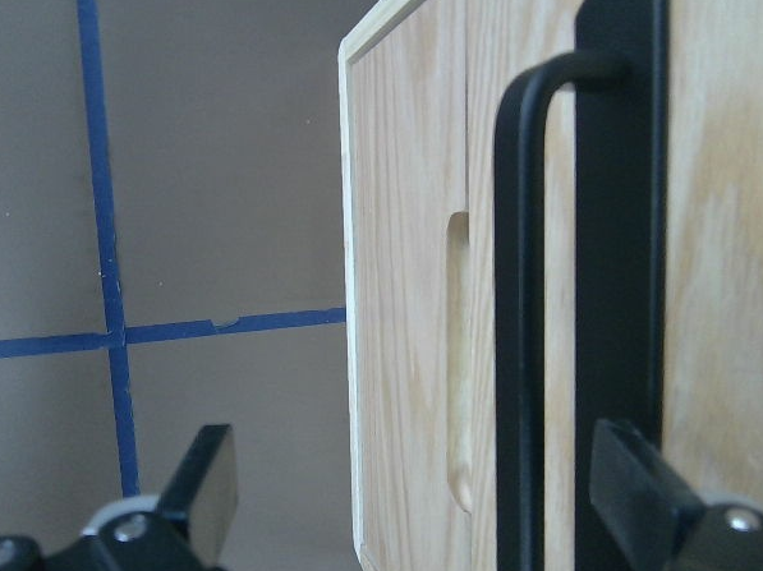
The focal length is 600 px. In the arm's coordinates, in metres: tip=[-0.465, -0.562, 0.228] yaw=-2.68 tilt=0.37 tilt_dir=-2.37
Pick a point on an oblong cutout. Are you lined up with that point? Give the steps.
Oblong cutout: at (458, 363)
Spot straight below the gripper: (273, 329)
Error right in the image ≈ 0.054 m
Error up in the image ≈ 0.002 m
Image right, in the arm's axes = (cos(yaw), sin(yaw)) = (cos(-2.68), sin(-2.68)) = (-0.895, -0.445)
Image up, in the arm's axes = (-sin(yaw), cos(yaw)) = (0.445, -0.895)
Move = error right * image right + error up * image up = 0.054 * (-0.895, -0.445) + 0.002 * (0.445, -0.895) = (-0.047, -0.026) m
Goal = tip + move = (-0.465, -0.562) + (-0.047, -0.026) = (-0.512, -0.588) m
Distance to move = sqrt((-0.047)^2 + (-0.026)^2) = 0.054 m
Lined up (within 0.02 m)? 0.054 >= 0.02, so no
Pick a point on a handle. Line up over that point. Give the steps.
Handle: at (519, 376)
Spot straight below the gripper: (273, 329)
Error right in the image ≈ 0.016 m
Error up in the image ≈ 0.022 m, ignoring height (the point only appears below the landing spot because of the viewpoint)
Image right, in the arm's axes = (cos(yaw), sin(yaw)) = (cos(-2.68), sin(-2.68)) = (-0.895, -0.445)
Image up, in the arm's axes = (-sin(yaw), cos(yaw)) = (0.445, -0.895)
Move = error right * image right + error up * image up = 0.016 * (-0.895, -0.445) + 0.022 * (0.445, -0.895) = (-0.005, -0.027) m
Goal = tip + move = (-0.465, -0.562) + (-0.005, -0.027) = (-0.470, -0.589) m
Distance to move = sqrt((-0.005)^2 + (-0.027)^2) = 0.027 m
Lined up to begin with (within 0.02 m)? 0.027 >= 0.02, so no
